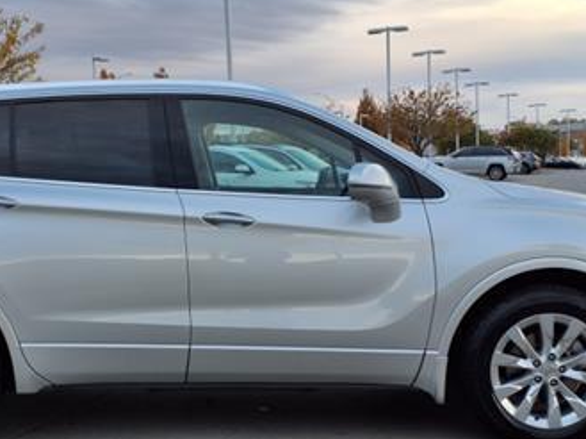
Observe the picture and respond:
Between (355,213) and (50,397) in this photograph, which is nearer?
(355,213)

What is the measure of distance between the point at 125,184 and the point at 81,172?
0.24 m

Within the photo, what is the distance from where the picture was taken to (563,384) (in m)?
4.61

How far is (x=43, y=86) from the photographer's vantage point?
15.9ft

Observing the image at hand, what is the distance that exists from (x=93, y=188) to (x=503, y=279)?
2026 mm

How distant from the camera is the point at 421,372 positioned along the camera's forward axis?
15.2 ft

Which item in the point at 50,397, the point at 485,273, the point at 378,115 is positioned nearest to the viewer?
the point at 485,273

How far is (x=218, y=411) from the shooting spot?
17.7 ft

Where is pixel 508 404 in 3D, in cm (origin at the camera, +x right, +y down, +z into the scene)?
(103, 89, 461)

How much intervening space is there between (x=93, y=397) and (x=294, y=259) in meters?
1.96

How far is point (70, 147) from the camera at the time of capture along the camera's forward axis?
4.73 metres

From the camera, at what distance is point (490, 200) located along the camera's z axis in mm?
4682

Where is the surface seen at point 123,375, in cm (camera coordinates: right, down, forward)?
(-84, 78, 465)

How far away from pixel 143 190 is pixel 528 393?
6.89 ft

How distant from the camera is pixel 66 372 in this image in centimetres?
463

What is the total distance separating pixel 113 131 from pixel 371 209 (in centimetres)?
135

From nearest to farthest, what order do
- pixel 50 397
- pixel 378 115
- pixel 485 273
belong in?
1. pixel 485 273
2. pixel 50 397
3. pixel 378 115

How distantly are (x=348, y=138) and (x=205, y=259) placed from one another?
92 centimetres

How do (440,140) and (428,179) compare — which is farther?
(440,140)

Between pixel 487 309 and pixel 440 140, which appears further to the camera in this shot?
pixel 440 140

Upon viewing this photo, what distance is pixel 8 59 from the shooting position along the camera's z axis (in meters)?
13.8

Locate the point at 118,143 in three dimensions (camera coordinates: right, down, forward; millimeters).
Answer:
(-878, -381, 4732)

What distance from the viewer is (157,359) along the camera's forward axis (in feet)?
15.2
